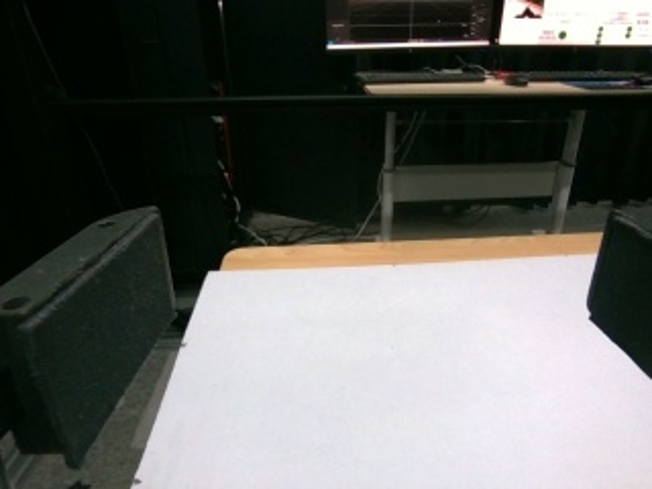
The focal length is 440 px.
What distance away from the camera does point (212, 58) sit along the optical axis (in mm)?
2001

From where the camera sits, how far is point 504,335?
37.4cm

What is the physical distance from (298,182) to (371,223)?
1.465 ft

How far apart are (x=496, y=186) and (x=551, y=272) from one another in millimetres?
1619

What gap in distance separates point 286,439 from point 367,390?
0.070m

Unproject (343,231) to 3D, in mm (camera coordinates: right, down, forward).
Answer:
(91, -67, 2252)

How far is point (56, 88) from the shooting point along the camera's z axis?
3.902 feet

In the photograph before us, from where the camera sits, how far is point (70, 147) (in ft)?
4.090

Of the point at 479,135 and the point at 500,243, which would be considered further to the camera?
the point at 479,135

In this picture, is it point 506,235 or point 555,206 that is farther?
point 506,235

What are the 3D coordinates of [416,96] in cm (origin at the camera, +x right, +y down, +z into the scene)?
(24.1, -39.0, 115.7)

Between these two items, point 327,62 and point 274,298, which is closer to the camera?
point 274,298

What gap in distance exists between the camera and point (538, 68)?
2040mm

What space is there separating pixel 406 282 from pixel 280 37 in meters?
1.758

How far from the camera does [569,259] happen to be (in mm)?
498

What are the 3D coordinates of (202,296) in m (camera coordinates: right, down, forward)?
(-0.123, 0.052, 0.449)

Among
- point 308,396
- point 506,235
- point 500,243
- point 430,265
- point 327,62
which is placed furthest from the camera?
point 506,235

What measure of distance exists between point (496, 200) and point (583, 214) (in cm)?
48.1

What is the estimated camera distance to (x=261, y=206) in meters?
2.346

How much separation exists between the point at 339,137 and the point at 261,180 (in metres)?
0.494

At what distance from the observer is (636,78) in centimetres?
139.8

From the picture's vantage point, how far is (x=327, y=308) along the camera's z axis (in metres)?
0.421

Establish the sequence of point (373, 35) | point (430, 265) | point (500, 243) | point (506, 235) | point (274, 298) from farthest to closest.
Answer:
1. point (506, 235)
2. point (373, 35)
3. point (500, 243)
4. point (430, 265)
5. point (274, 298)
